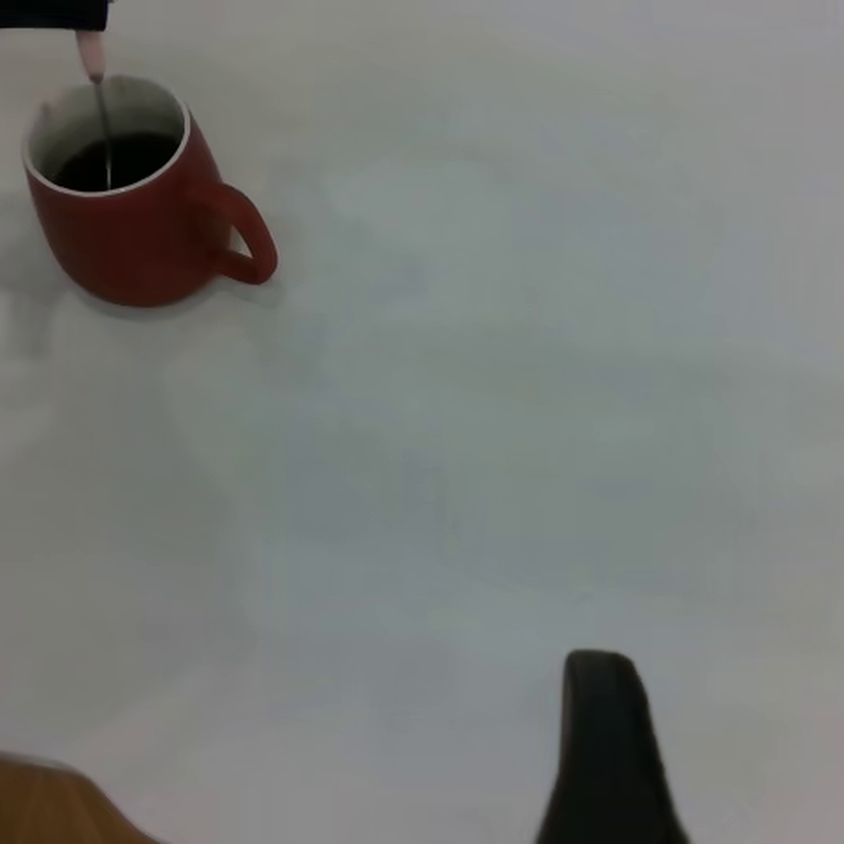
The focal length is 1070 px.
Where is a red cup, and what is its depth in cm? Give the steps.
Position in the image: (129, 229)
Edges: (56, 259), (211, 155)
Apparent span = √((211 - 56)² + (259 - 155)²) = 187 px
Physical span ≈ 9.7 cm
Depth = focal length · physical span / apparent span = 1070 · 9.7 / 187 = 55.5 cm
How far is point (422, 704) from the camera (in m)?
0.472
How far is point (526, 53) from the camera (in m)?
0.677
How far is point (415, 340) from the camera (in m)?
0.568
